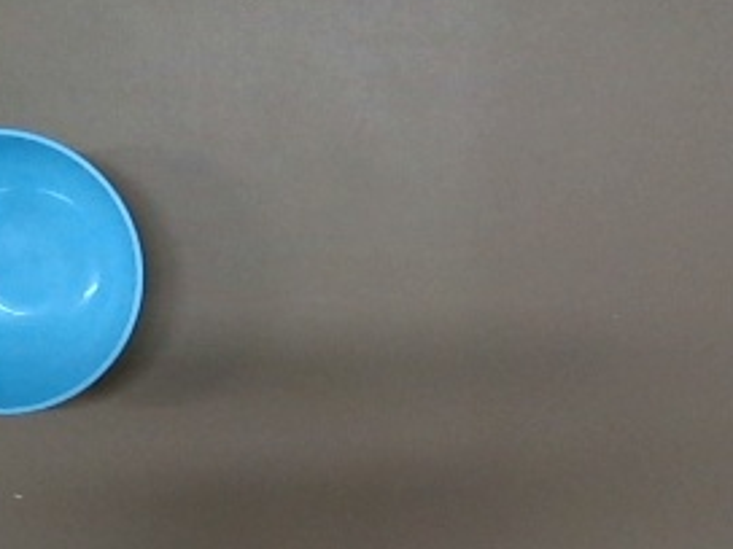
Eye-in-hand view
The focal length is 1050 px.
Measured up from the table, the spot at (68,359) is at 23 mm.
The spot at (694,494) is 0 mm above the table.
